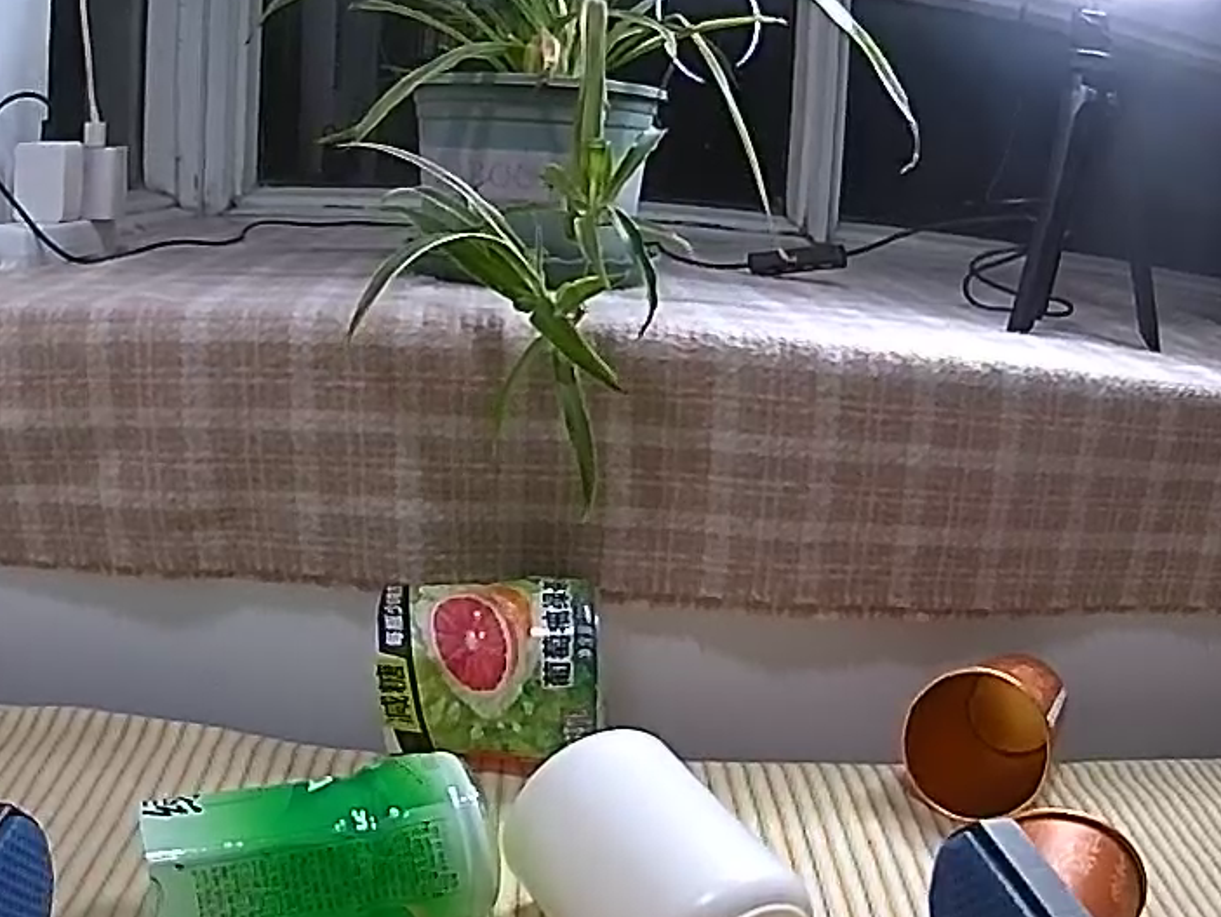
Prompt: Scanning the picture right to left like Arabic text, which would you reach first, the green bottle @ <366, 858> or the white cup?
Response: the white cup

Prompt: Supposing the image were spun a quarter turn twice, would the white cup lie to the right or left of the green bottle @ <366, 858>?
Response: left

